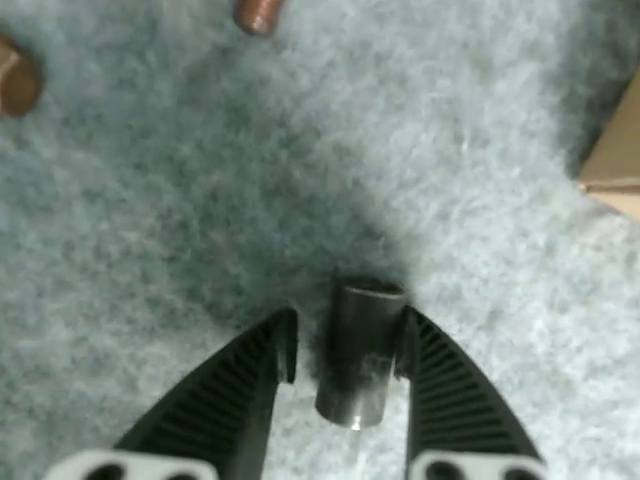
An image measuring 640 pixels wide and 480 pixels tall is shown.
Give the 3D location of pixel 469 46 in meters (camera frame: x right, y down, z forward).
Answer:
(0.035, -0.049, 0.114)

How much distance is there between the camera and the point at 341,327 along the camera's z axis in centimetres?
11.3

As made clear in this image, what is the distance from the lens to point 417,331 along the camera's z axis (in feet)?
0.357

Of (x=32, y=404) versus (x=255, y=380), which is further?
(x=32, y=404)

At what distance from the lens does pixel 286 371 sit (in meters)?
0.108

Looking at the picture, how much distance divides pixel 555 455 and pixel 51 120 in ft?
0.531

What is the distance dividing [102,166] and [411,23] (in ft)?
0.279

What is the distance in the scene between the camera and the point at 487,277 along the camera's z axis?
0.399 feet

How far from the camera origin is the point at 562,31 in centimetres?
11.5

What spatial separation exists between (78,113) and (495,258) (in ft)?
0.369

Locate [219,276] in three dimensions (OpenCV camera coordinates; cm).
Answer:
(-2.9, 0.9, 11.8)

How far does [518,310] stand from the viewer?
0.404ft

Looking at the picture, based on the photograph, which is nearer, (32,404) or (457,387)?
(457,387)

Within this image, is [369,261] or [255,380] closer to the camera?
[255,380]

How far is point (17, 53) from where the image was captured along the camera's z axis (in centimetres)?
10.0

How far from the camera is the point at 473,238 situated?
0.120 m

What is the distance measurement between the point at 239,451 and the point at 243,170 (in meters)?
0.065

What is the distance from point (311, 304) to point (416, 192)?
4.1cm

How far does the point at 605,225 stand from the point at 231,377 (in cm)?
10.4

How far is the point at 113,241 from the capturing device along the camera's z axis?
0.377 ft

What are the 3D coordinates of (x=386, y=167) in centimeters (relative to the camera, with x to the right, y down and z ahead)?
(1.4, -1.9, 11.7)
